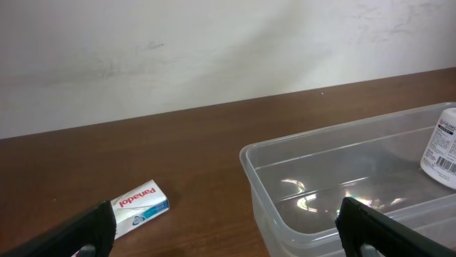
How far does the arm still need to advance before the fingertips are even with the container located at [352, 159]? Round it.
Around 8 in forward.
The container located at [352, 159] - right of the hand or not? Write 1 for yes and 0 for no.
1
